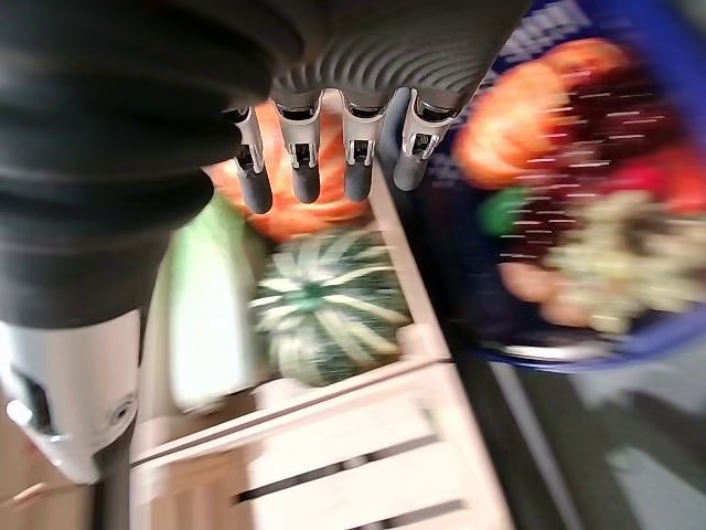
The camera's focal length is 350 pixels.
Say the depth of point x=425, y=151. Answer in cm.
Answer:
Estimated at 15.4cm.
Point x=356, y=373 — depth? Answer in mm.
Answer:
417mm.
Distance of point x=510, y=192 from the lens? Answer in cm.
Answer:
It's roughly 50.4cm from the lens.
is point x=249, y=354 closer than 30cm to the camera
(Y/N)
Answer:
N
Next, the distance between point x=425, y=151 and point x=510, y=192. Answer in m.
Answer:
0.414m
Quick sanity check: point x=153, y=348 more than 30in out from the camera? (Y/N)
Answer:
N
